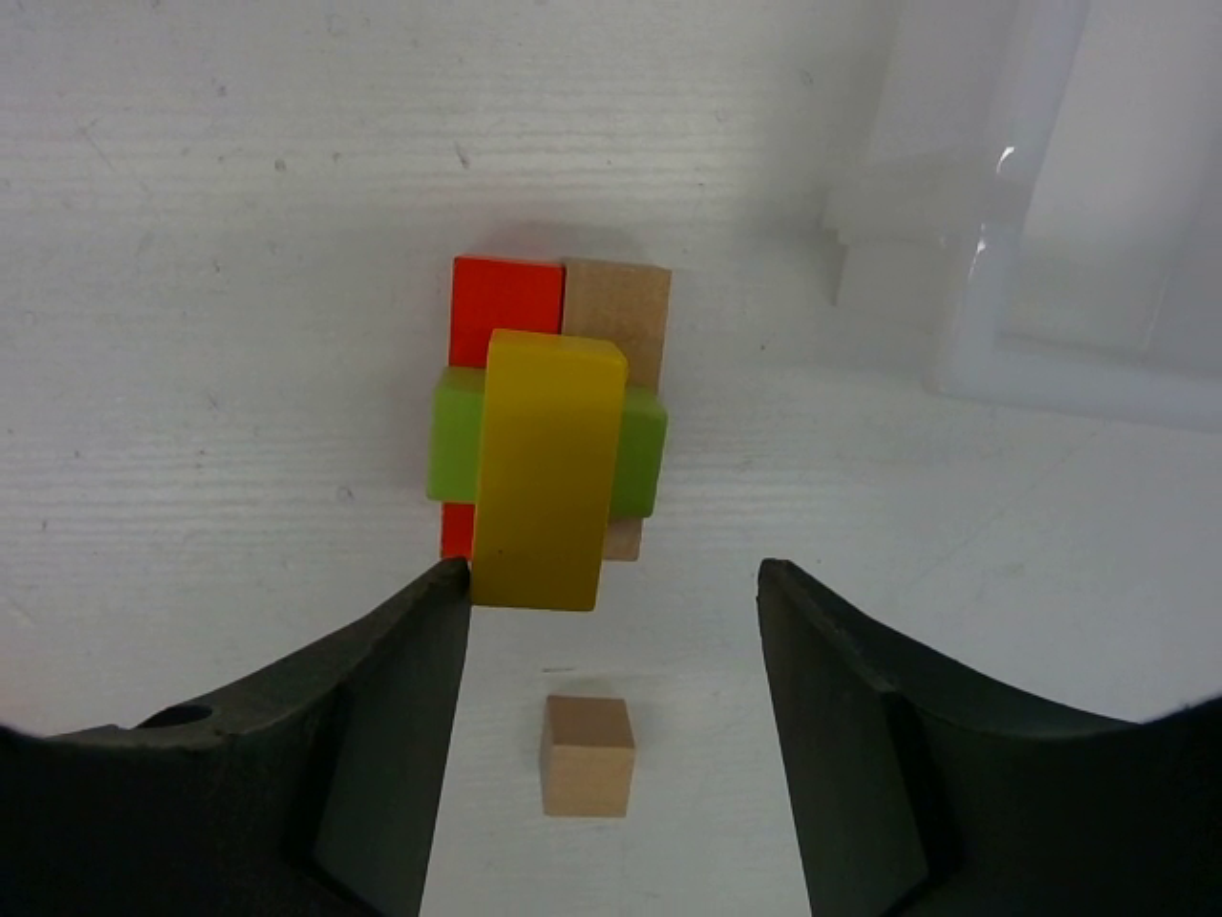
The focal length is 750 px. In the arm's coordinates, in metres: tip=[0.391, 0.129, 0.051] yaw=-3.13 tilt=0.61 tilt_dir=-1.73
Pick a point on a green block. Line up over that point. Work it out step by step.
Green block: at (644, 459)
Where the gripper would land: (619, 560)
Offset right in the image ≈ 0.007 m
Offset up in the image ≈ 0.015 m
Image right, in the arm's axes = (cos(yaw), sin(yaw)) = (cos(-3.13), sin(-3.13)) = (-1.000, -0.012)
Image up, in the arm's axes = (-sin(yaw), cos(yaw)) = (0.012, -1.000)
Move = offset right × image right + offset up × image up = 0.007 × (-1.000, -0.012) + 0.015 × (0.012, -1.000) = (-0.007, -0.015) m
Target = tip + move = (0.391, 0.129) + (-0.007, -0.015) = (0.384, 0.114) m
Length of the move = √((-0.007)² + (-0.015)²) = 0.017 m
Already lined up (within 0.02 m)? 0.017 < 0.02, so yes
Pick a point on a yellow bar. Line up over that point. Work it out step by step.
Yellow bar: at (550, 469)
Where the gripper would land: (619, 560)
Offset right in the image ≈ -0.013 m
Offset up in the image ≈ 0.021 m
Image right, in the arm's axes = (cos(yaw), sin(yaw)) = (cos(-3.13), sin(-3.13)) = (-1.000, -0.012)
Image up, in the arm's axes = (-sin(yaw), cos(yaw)) = (0.012, -1.000)
Move = offset right × image right + offset up × image up = -0.013 × (-1.000, -0.012) + 0.021 × (0.012, -1.000) = (0.013, -0.021) m
Target = tip + move = (0.391, 0.129) + (0.013, -0.021) = (0.404, 0.108) m
Length of the move = √(0.013² + (-0.021)²) = 0.025 m
Already lined up (within 0.02 m)? 0.025 ≥ 0.02, so no
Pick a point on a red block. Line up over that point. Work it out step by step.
Red block: at (505, 308)
Where the gripper would land: (619, 560)
Offset right in the image ≈ -0.022 m
Offset up in the image ≈ 0.046 m
Image right, in the arm's axes = (cos(yaw), sin(yaw)) = (cos(-3.13), sin(-3.13)) = (-1.000, -0.012)
Image up, in the arm's axes = (-sin(yaw), cos(yaw)) = (0.012, -1.000)
Move = offset right × image right + offset up × image up = -0.022 × (-1.000, -0.012) + 0.046 × (0.012, -1.000) = (0.023, -0.046) m
Target = tip + move = (0.391, 0.129) + (0.023, -0.046) = (0.414, 0.083) m
Length of the move = √(0.023² + (-0.046)²) = 0.051 m
Already lined up (within 0.02 m)? 0.051 ≥ 0.02, so no
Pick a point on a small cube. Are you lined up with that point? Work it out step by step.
Small cube: at (589, 755)
Where the gripper would land: (619, 560)
Offset right in the image ≈ -0.004 m
Offset up in the image ≈ -0.079 m
Image right, in the arm's axes = (cos(yaw), sin(yaw)) = (cos(-3.13), sin(-3.13)) = (-1.000, -0.012)
Image up, in the arm's axes = (-sin(yaw), cos(yaw)) = (0.012, -1.000)
Move = offset right × image right + offset up × image up = -0.004 × (-1.000, -0.012) + (-0.079) × (0.012, -1.000) = (0.003, 0.079) m
Target = tip + move = (0.391, 0.129) + (0.003, 0.079) = (0.394, 0.208) m
Length of the move = √(0.003² + 0.079²) = 0.079 m
Lined up (within 0.02 m)? 0.079 ≥ 0.02, so no
